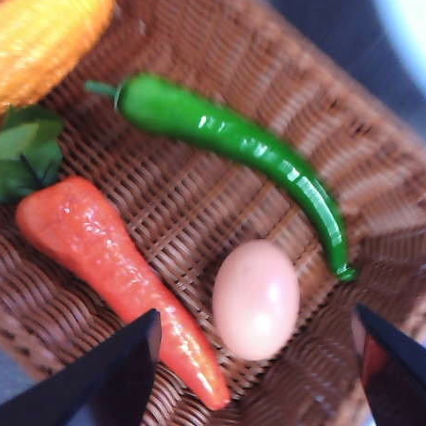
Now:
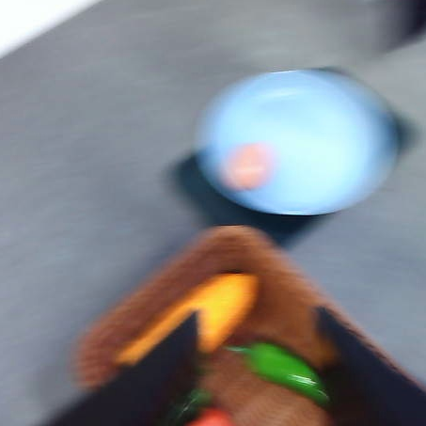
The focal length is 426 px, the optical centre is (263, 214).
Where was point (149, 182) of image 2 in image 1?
out of view
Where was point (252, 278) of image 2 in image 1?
out of view
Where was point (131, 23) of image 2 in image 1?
out of view
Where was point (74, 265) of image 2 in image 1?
out of view
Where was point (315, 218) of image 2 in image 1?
out of view
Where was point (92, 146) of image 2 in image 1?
out of view
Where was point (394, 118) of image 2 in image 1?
out of view
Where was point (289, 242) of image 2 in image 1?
out of view
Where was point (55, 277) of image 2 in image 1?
out of view
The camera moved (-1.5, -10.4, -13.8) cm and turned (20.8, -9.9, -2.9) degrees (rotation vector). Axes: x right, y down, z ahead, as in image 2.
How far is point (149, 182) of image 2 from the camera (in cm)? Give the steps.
In image 1: out of view, so can't triangulate
Depth by eye ≈ 52.3 cm
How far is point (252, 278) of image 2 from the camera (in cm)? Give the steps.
In image 1: out of view, so can't triangulate
Depth by eye ≈ 42.7 cm
